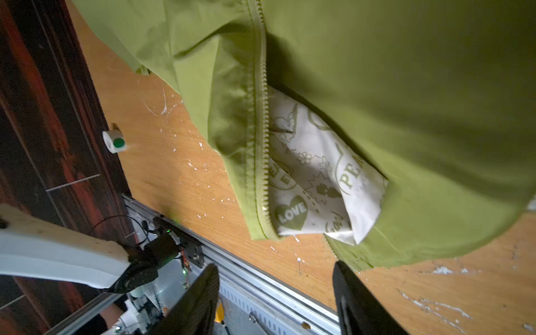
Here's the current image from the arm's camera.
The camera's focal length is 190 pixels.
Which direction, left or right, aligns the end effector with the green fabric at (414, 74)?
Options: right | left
right
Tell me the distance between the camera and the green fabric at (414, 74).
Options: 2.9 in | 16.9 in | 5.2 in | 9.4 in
5.2 in
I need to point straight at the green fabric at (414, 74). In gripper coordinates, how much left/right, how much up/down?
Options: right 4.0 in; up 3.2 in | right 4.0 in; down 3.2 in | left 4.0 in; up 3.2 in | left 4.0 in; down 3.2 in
right 4.0 in; up 3.2 in
